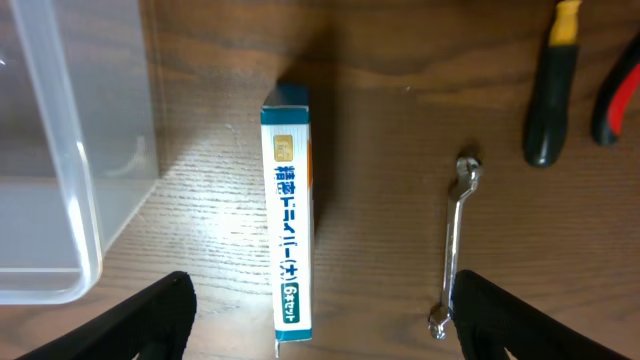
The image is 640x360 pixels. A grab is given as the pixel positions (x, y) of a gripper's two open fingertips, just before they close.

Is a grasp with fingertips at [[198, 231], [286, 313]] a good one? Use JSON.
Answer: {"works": false, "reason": "slips"}

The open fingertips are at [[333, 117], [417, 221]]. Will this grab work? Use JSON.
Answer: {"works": false, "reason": "finger_hits_object"}

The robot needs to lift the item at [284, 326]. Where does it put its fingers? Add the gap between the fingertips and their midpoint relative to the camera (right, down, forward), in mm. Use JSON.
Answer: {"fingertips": [[255, 213], [329, 211]], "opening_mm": 41, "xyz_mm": [-14, 19, 182]}

